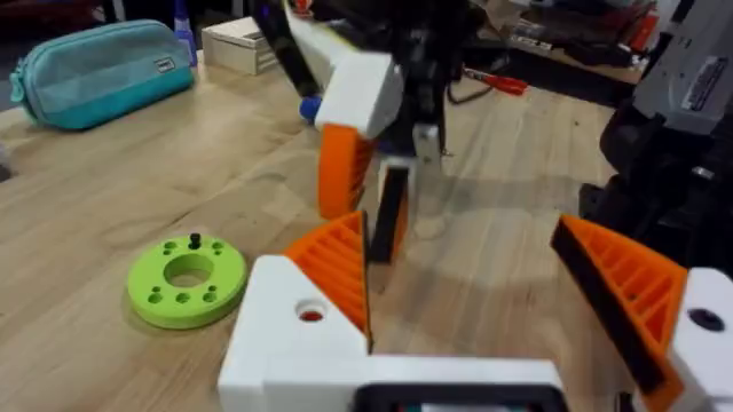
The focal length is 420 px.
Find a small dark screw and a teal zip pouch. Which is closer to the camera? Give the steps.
Small dark screw: at (195, 245), depth ≈ 35.7 cm
Teal zip pouch: at (95, 73), depth ≈ 52.4 cm
Compare the depths: 35.7 < 52.4
Closer to the camera: small dark screw
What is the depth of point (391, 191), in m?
0.354
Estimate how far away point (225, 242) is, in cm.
36.9
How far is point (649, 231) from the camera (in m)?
0.414
